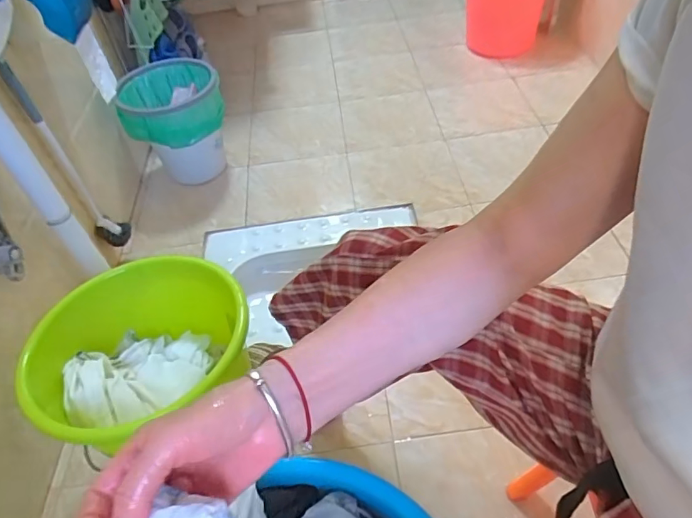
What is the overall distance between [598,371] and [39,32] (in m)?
1.109

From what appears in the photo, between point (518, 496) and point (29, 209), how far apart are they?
981 mm

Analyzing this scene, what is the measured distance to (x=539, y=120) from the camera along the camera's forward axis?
5.006 ft

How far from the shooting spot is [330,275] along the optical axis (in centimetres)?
59.0

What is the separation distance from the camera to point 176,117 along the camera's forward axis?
1.232 meters

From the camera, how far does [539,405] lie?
1.601 ft

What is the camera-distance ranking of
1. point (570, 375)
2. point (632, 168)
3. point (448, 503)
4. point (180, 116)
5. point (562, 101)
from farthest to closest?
point (562, 101) > point (180, 116) > point (448, 503) > point (570, 375) > point (632, 168)

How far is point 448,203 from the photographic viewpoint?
130.3 centimetres

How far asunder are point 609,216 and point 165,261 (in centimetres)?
67.8

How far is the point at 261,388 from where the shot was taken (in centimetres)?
30.5

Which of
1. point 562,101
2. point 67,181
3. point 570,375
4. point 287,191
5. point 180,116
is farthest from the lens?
point 562,101

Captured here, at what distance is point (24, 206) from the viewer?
0.891 meters

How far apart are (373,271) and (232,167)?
1035 millimetres

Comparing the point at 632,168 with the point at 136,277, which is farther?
the point at 136,277

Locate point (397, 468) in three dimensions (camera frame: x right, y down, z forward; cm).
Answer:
(8.9, 36.0, 82.7)

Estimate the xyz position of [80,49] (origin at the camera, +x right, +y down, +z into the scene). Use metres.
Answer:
(-0.530, -0.419, 0.997)

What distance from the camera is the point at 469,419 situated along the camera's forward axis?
0.868 meters

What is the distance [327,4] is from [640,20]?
2.308 meters

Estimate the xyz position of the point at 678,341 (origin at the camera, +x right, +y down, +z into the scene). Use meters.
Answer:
(0.172, 0.043, 0.246)

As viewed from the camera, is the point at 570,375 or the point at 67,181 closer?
the point at 570,375

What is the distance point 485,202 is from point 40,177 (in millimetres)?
995

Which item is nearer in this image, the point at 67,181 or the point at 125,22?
the point at 67,181

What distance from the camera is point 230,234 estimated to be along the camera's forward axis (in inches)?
51.05
